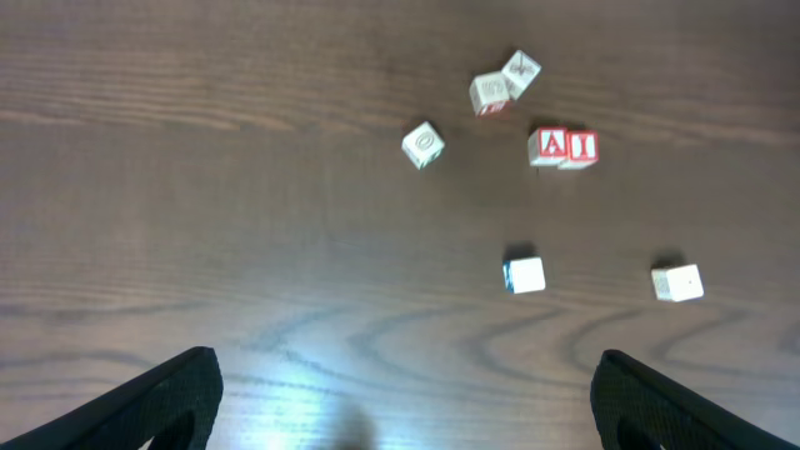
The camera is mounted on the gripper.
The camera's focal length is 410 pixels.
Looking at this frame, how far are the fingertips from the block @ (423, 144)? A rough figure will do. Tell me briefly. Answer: I'd put it at 323mm.
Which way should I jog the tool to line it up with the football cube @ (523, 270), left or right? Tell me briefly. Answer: Looks like right.
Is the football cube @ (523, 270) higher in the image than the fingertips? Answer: Yes.
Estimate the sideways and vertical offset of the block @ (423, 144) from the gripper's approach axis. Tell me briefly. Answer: The gripper should go 20mm to the right and 31mm down.
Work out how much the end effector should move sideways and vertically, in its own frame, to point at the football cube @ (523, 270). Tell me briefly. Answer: The gripper should go 115mm to the right and 137mm down.
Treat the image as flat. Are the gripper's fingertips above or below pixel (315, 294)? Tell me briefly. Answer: In the image, the gripper's fingertips are below pixel (315, 294).
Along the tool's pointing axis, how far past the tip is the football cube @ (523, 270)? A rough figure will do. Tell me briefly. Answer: Close to 260mm.
